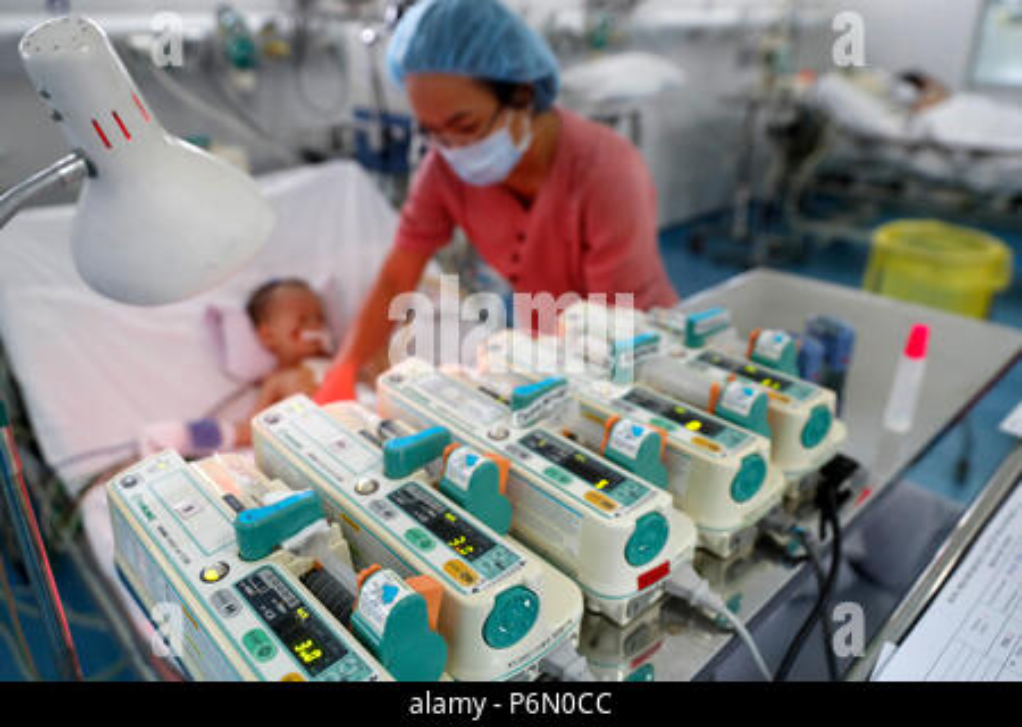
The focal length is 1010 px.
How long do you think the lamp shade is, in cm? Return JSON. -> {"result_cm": 22.3}
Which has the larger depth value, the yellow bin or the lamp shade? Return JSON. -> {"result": "yellow bin"}
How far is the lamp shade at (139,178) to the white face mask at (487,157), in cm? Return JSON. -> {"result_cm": 67.8}
